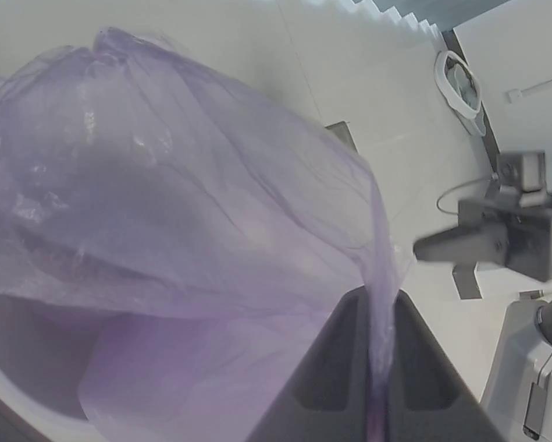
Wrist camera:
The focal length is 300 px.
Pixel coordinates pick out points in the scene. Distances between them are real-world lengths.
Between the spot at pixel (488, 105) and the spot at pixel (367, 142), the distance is 48.7 inches.
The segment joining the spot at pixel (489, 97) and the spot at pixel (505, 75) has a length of 6.8 inches.
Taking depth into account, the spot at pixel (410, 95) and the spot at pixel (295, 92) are 25.1 inches apart.
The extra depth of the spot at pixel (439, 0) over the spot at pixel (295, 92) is 7.7 inches.
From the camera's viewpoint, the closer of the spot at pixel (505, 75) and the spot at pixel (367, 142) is the spot at pixel (367, 142).
